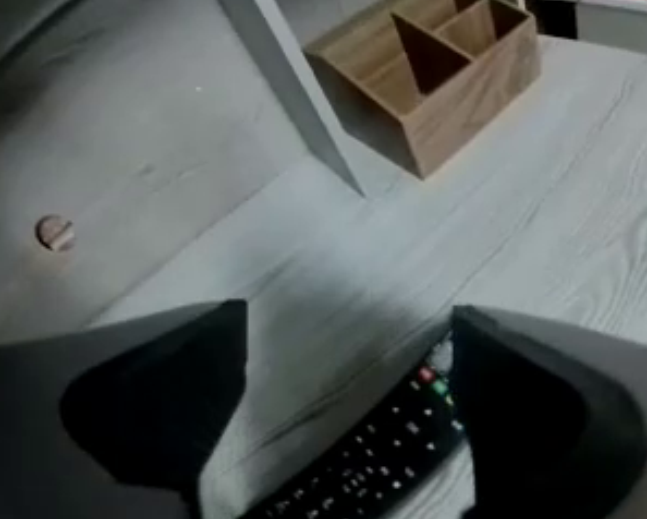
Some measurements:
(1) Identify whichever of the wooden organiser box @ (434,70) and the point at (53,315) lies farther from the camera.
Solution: The point at (53,315).
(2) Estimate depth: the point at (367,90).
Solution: 0.249m.
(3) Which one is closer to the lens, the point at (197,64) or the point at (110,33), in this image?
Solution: The point at (110,33).
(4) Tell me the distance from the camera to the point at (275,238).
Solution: 0.343m.
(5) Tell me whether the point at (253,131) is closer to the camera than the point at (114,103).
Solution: No.
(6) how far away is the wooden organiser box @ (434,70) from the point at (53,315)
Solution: 0.560m.
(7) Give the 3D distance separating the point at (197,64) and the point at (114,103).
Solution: 0.093m.
